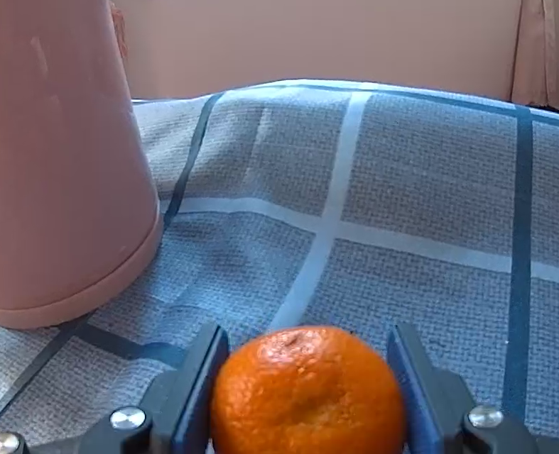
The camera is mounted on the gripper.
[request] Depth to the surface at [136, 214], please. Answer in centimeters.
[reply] 22.4
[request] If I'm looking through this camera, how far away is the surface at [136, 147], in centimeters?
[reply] 22.7
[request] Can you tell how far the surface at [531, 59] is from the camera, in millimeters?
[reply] 1844
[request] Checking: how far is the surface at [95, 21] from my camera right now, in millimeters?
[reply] 174
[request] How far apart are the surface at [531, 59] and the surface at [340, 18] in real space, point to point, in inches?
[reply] 51.8
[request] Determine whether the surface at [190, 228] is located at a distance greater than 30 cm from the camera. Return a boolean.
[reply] false
